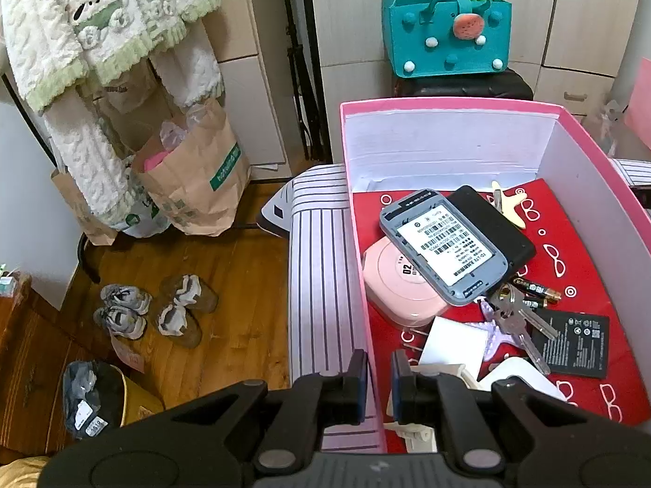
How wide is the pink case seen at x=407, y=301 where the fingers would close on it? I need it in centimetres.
3.9 centimetres

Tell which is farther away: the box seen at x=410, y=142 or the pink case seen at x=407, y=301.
the box

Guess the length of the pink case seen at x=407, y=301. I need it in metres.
0.070 metres

